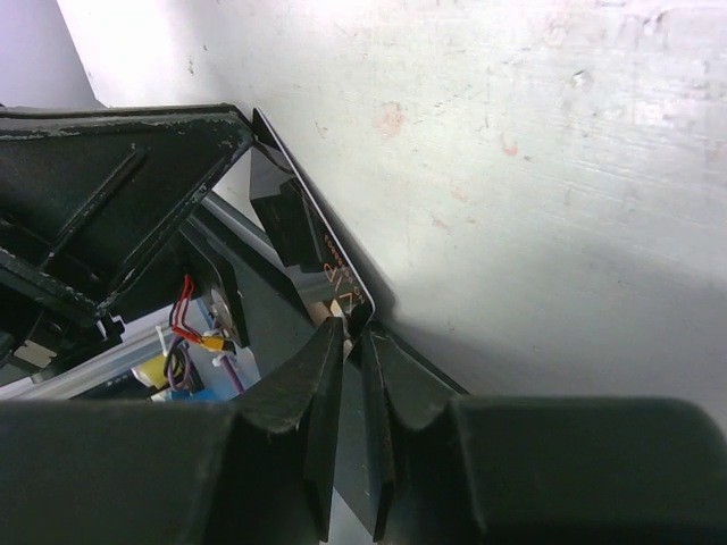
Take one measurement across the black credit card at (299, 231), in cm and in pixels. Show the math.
True size ≈ 8.2 cm
Opposite edges: (254, 147), (356, 337)
Apparent size = sqrt((356 - 254)^2 + (337 - 147)^2) = 216 px
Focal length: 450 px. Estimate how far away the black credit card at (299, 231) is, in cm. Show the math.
Depth = focal length * true size / apparent size = 450 * 8.2 / 216 = 17.1 cm
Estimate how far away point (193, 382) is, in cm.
71.5
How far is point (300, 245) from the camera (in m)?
0.172
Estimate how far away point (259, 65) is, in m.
0.145
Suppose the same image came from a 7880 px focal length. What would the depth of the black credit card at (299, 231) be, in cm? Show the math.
Depth = focal length * true size / apparent size = 7880 * 8.2 / 216 = 299.1 cm
